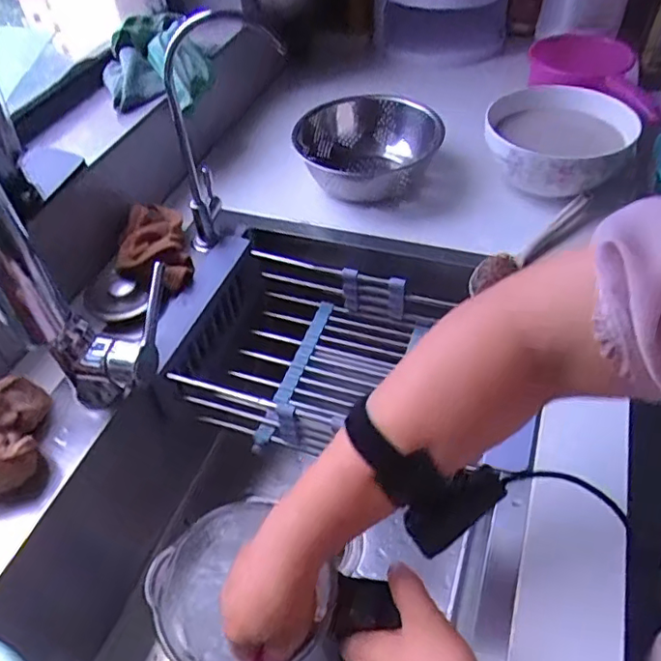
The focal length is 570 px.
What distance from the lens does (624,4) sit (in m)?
0.768

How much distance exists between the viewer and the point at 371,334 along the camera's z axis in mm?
689

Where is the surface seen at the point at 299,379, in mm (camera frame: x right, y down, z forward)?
(-36, 56, 652)

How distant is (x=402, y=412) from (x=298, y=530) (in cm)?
9.6

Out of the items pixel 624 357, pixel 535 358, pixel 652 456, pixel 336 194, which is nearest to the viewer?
pixel 624 357

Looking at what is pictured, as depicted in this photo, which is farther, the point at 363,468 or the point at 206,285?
the point at 206,285

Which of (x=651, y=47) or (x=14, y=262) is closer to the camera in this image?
(x=14, y=262)

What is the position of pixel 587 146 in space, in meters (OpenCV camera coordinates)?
(0.364, -0.261, 0.812)

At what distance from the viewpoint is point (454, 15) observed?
37.00 inches

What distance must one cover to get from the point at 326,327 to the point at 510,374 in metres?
0.391

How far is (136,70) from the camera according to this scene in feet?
2.384

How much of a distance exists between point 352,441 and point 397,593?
0.117 metres

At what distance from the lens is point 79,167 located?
2.096 ft

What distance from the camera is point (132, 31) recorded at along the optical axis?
29.81 inches

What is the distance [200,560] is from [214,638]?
57 millimetres

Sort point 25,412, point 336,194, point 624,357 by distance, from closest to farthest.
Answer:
point 624,357 → point 25,412 → point 336,194

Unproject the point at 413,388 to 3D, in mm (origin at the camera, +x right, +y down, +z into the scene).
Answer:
(50, 35, 346)

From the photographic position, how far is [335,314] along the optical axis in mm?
712

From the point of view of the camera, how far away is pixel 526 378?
1.062 ft

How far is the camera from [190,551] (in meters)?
0.452

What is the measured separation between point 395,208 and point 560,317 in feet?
1.532

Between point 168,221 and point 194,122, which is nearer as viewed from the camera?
point 168,221

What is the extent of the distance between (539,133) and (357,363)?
1.358 ft
